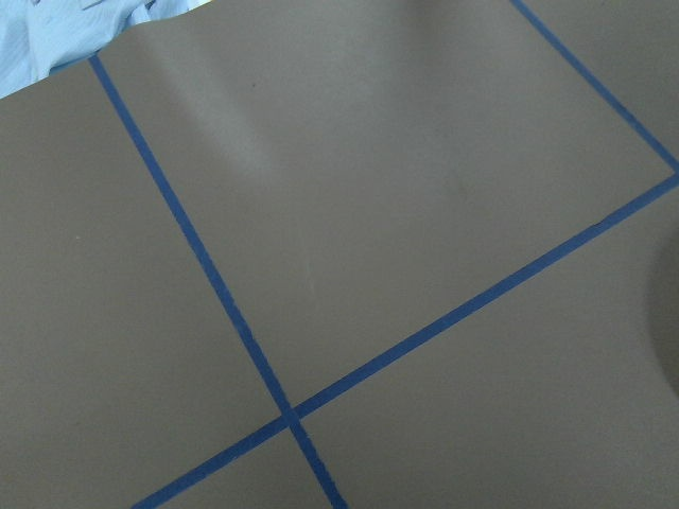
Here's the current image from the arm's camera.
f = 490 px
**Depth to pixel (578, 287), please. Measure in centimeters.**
39.4 centimeters

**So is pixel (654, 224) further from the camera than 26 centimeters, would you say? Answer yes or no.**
yes

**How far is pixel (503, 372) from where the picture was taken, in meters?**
0.375 meters

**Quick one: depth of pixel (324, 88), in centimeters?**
45.7 centimeters

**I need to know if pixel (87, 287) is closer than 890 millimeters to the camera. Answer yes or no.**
yes

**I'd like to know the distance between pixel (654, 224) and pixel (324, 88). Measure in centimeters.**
30.8 centimeters

